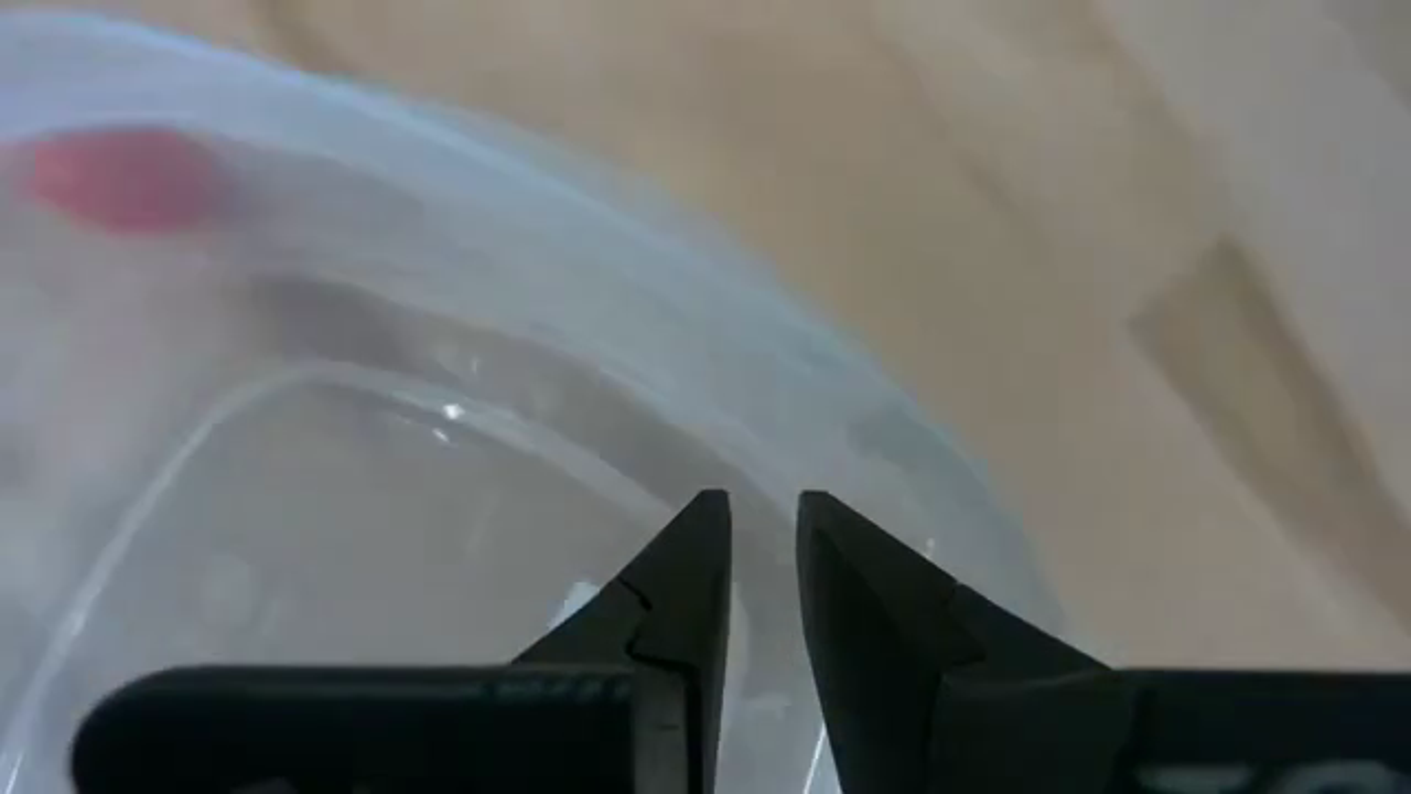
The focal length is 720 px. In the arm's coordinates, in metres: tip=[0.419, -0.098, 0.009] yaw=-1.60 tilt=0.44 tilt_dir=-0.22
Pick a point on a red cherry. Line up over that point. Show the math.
Red cherry: pixel (128, 177)
Going straight down, the gripper lands at: (759, 519)
Gap right in the picture ≈ -0.107 m
Gap up in the picture ≈ 0.058 m
Picture right, in the arm's axes = (cos(yaw), sin(yaw)) = (cos(-1.60), sin(-1.60)) = (-0.029, -1.000)
Picture up, in the arm's axes = (-sin(yaw), cos(yaw)) = (1.000, -0.029)
Move = gap right × picture right + gap up × picture up = -0.107 × (-0.029, -1.000) + 0.058 × (1.000, -0.029) = (0.061, 0.105) m
New position = tip + move = (0.419, -0.098) + (0.061, 0.105) = (0.480, 0.007) m
Distance to move = √(0.061² + 0.105²) = 0.121 m
Already lined up (within 0.02 m)? 0.121 ≥ 0.02, so no
